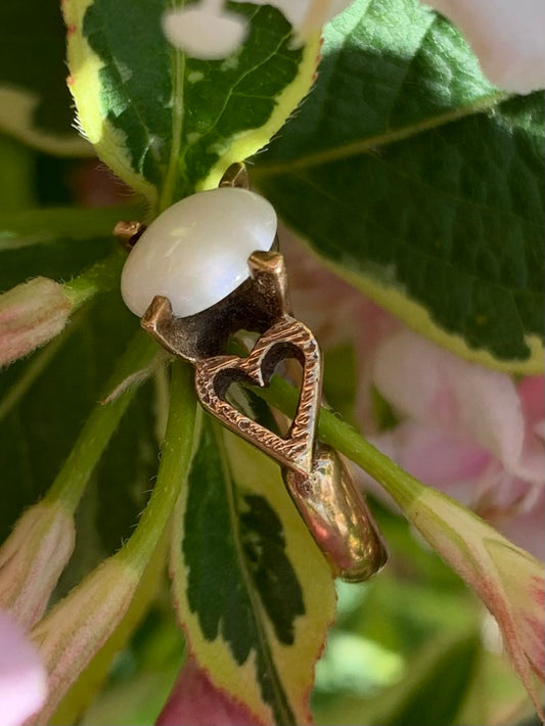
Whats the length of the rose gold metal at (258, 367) 0.02 m
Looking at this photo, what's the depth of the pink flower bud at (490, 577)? 0.07 m
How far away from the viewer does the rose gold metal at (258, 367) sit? 0.07 m
